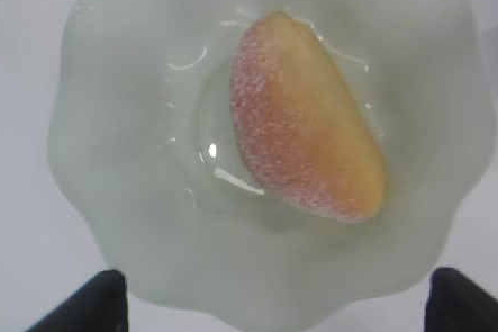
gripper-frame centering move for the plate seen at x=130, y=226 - 7.6 cm to the left, 6.5 cm down
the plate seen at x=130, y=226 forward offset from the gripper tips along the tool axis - 16.3 cm
